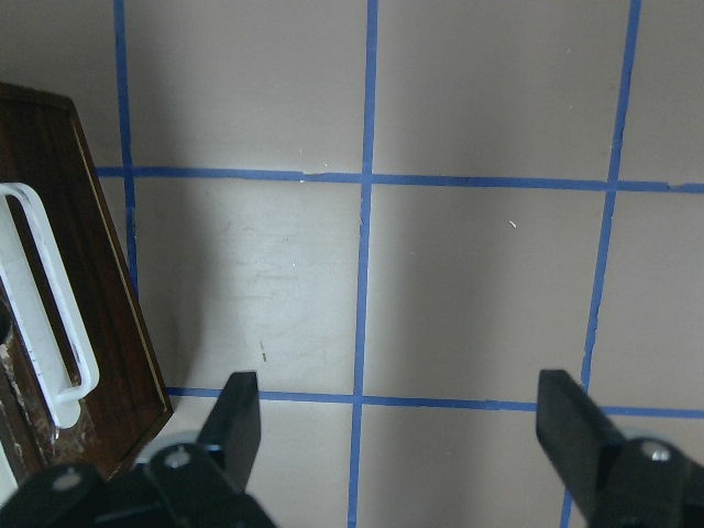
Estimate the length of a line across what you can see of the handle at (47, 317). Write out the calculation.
Actual size ≈ 17.9 cm
Endpoints: (2, 184), (80, 412)
Apparent size = sqrt((80 - 2)^2 + (412 - 184)^2) = 241 px
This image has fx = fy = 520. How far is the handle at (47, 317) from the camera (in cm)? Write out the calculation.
Depth = focal length * actual size / apparent size = 520 * 17.9 / 241 = 38.6 cm
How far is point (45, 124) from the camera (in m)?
0.44
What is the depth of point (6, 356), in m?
0.34
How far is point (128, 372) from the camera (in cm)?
48.8
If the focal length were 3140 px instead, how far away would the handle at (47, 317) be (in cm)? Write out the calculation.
Depth = focal length * actual size / apparent size = 3140 * 17.9 / 241 = 233.2 cm
